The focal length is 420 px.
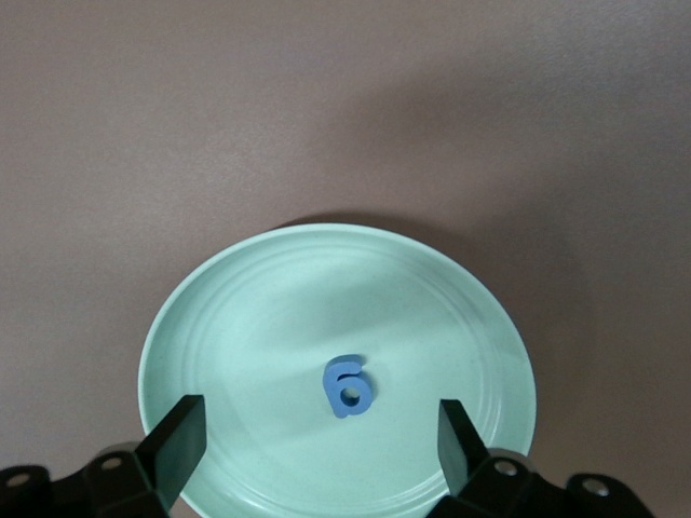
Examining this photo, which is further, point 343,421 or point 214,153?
point 343,421

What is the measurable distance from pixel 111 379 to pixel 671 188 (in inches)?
12.27

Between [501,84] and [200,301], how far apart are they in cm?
17.7

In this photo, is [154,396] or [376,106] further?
[154,396]

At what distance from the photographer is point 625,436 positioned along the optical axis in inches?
9.16

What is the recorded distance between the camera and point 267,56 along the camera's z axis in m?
0.190

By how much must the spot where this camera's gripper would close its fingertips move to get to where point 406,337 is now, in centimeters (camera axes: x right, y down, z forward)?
(4.1, -2.4, 5.6)

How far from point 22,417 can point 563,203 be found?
330mm

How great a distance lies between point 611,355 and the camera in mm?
220

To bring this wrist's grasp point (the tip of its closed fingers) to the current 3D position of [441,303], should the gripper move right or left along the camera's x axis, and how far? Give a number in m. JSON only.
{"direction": "right", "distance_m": 0.057}

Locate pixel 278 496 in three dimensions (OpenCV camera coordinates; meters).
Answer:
(-0.042, 0.140, 0.249)

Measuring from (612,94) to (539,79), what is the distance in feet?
0.111

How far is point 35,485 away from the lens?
0.102 meters

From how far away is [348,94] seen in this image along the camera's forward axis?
0.193 meters

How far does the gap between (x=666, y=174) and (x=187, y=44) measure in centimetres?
23.1

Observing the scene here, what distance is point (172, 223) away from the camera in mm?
215

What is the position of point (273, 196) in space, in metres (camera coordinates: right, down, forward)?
(-0.037, -0.033, 0.208)

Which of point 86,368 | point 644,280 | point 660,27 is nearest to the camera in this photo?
point 660,27

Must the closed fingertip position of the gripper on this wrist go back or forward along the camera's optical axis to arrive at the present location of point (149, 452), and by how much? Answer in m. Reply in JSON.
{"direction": "back", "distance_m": 0.047}

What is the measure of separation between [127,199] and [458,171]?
0.166 metres

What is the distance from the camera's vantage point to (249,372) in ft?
0.760

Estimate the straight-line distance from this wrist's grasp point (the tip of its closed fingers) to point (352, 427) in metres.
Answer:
0.080

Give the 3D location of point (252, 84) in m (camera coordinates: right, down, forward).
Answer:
(-0.045, -0.083, 0.194)

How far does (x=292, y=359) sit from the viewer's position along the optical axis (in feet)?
0.747

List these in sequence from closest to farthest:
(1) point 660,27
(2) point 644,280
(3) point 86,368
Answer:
(1) point 660,27, (2) point 644,280, (3) point 86,368

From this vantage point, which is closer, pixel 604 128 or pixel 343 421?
pixel 604 128

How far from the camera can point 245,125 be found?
19.9 cm
